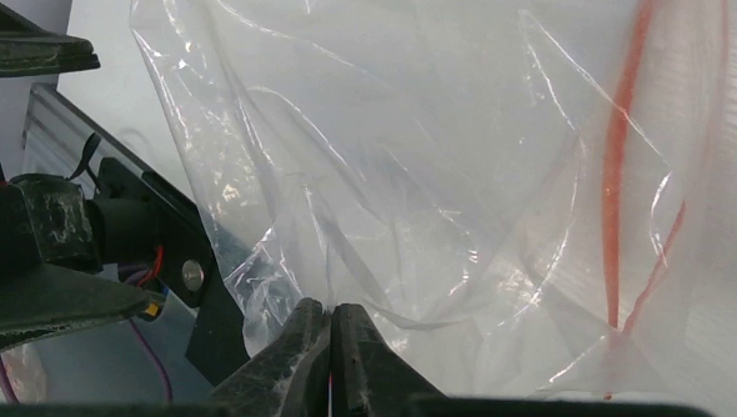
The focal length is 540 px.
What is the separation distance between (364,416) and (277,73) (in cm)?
40.0

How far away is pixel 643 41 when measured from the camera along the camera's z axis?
11.33 inches

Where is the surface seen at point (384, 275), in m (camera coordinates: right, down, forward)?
(0.011, 0.048, 0.382)

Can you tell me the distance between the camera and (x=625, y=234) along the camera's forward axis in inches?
11.65

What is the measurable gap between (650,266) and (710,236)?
3.1cm

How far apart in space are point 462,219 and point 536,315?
2.94 inches

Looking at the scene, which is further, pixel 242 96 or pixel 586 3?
pixel 242 96

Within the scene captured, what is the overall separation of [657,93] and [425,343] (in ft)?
0.667

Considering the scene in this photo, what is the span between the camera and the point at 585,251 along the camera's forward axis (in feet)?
1.011

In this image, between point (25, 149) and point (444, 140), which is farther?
point (25, 149)

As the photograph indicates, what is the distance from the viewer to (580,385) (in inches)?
12.29

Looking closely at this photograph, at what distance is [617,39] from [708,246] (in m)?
0.116

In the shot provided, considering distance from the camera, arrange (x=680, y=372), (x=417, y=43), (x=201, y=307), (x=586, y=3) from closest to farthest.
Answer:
(x=680, y=372) < (x=586, y=3) < (x=417, y=43) < (x=201, y=307)

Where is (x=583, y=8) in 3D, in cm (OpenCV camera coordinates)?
(11.7, -10.8, 30.4)

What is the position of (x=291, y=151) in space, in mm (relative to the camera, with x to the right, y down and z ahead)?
(-62, -45, 432)

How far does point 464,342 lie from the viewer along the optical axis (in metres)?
0.353

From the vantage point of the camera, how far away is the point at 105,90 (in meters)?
0.577

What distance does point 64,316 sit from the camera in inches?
7.08

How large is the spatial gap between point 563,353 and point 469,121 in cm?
15.2

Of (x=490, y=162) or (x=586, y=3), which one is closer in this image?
(x=586, y=3)

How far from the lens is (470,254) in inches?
13.75

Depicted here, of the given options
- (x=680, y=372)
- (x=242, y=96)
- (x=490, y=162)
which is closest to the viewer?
(x=680, y=372)

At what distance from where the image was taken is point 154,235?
50.6cm
